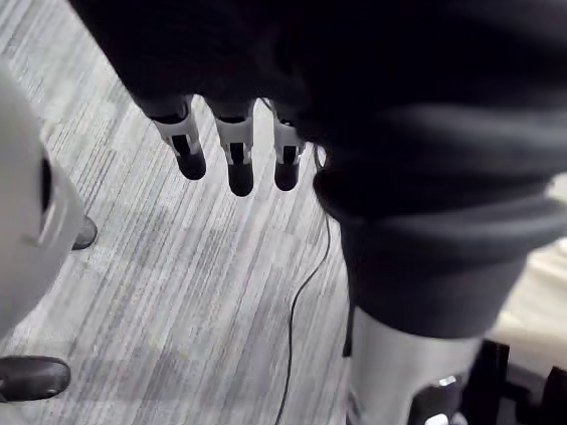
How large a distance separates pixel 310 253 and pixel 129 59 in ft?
2.347

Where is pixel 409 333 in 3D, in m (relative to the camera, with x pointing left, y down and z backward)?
(-0.038, 0.036, -0.091)

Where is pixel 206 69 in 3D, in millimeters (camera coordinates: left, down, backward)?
(22, -41, -90)

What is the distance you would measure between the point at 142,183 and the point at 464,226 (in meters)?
0.608

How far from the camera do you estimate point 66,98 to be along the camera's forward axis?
0.534m

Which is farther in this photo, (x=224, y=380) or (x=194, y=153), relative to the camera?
(x=224, y=380)

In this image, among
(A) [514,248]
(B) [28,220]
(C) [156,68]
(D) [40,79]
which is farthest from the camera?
(D) [40,79]

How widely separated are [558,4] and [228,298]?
2.288ft

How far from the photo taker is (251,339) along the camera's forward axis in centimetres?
72.0

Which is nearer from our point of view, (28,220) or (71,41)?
(28,220)

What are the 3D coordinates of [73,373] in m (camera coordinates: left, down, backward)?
(0.384, 0.295, -0.545)

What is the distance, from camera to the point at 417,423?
11.2 cm

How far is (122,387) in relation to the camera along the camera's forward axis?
585 millimetres

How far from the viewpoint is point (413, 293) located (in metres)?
0.083

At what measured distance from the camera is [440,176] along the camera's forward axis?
2.54 inches

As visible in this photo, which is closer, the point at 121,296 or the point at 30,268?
the point at 30,268

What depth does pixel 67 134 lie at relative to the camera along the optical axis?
53.5cm

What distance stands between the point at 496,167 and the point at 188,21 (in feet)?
0.249

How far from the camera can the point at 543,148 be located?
0.062 meters

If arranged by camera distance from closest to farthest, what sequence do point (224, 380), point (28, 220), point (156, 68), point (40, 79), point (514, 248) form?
point (514, 248)
point (156, 68)
point (28, 220)
point (40, 79)
point (224, 380)

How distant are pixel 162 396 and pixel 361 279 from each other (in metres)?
0.704

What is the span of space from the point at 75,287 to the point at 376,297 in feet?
2.038

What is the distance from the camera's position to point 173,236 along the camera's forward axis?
2.021ft
